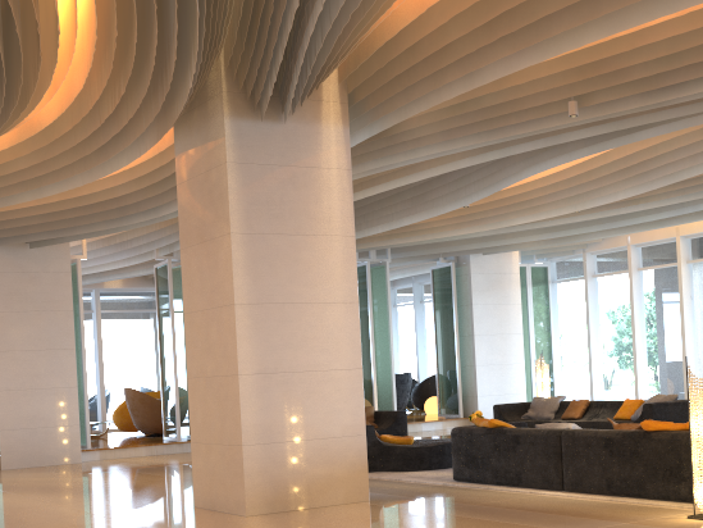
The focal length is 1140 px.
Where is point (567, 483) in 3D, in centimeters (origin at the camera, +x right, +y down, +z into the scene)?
(196, 199, 1009)

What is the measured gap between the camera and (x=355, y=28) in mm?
9163

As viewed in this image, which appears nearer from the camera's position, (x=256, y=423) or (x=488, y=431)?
(x=256, y=423)

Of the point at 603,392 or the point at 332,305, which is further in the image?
the point at 603,392

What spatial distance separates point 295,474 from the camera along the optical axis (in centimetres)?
1026

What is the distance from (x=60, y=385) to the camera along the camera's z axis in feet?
62.2

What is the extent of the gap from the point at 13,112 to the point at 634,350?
14199 millimetres

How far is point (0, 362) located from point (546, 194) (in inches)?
353

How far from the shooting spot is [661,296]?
71.9ft

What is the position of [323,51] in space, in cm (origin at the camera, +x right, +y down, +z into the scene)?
(-21, -166, 925)

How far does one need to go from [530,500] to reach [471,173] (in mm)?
6294

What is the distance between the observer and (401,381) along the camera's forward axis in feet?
84.9

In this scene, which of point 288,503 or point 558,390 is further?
point 558,390

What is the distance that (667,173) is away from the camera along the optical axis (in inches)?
576

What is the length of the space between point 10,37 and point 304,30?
377 cm

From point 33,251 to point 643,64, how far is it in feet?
39.2

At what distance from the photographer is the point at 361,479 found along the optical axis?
10566 millimetres

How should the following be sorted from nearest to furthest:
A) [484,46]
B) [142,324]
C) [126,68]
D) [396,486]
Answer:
[484,46]
[126,68]
[396,486]
[142,324]

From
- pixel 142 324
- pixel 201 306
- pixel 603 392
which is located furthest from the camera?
pixel 142 324

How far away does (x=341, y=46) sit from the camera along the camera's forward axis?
358 inches

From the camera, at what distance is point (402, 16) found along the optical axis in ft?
30.3

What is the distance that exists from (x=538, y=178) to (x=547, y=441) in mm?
7249

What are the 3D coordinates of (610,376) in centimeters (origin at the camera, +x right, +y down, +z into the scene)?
(538, 232, 2321)
